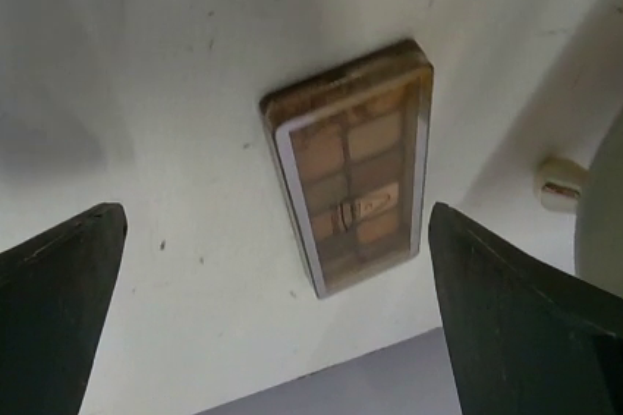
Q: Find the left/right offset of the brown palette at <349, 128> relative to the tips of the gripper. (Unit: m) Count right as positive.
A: 0.021
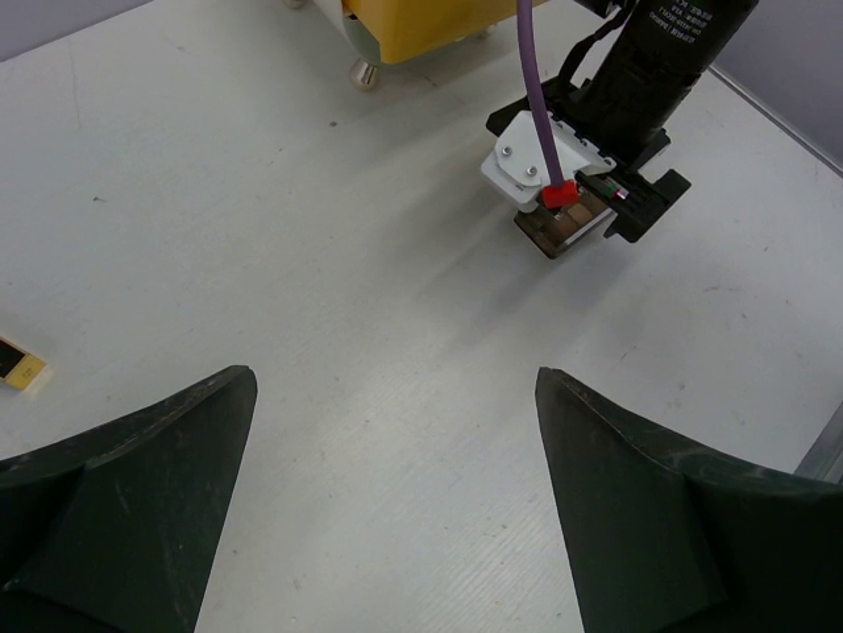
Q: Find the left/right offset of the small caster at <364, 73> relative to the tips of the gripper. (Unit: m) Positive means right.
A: -0.043
